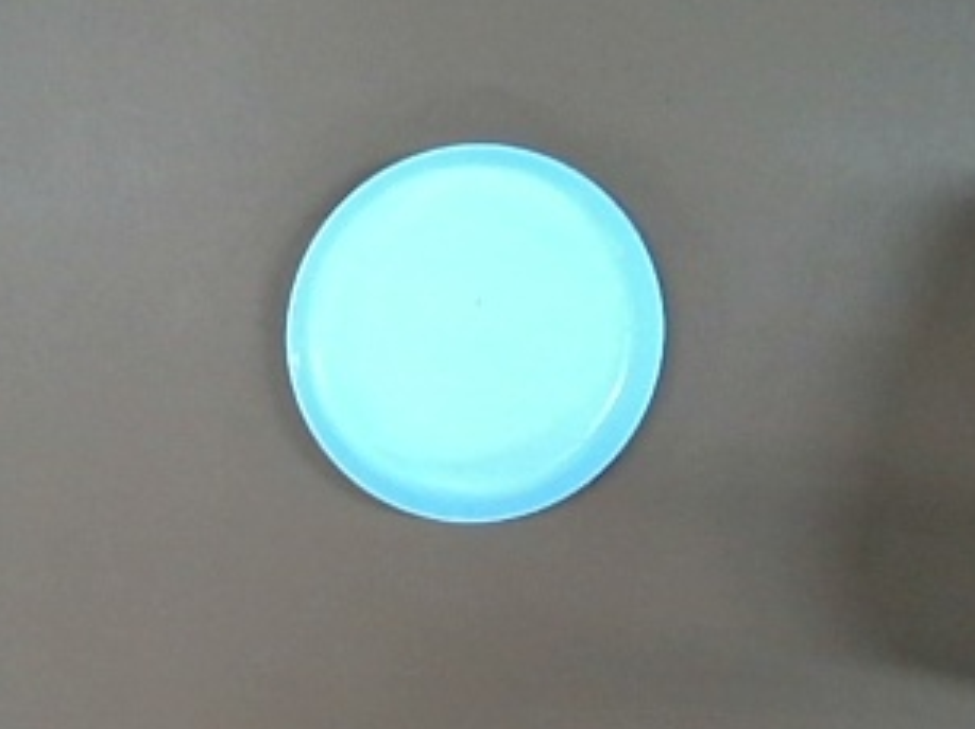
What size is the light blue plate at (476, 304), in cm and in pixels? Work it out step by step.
True span ≈ 18.4 cm
Edge pixels: (476, 144), (476, 520)
Apparent span = 520 - 144 = 376 px
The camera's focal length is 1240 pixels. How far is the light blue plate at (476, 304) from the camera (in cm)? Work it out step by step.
Depth = focal length × true span / apparent span = 1240 × 18.4 / 376 = 60.7 cm
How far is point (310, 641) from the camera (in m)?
0.662
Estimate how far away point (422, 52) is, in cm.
59.9
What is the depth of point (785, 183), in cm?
60.4
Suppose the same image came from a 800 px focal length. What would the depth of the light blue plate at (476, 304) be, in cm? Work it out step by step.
Depth = focal length × true span / apparent span = 800 × 18.4 / 376 = 39.1 cm
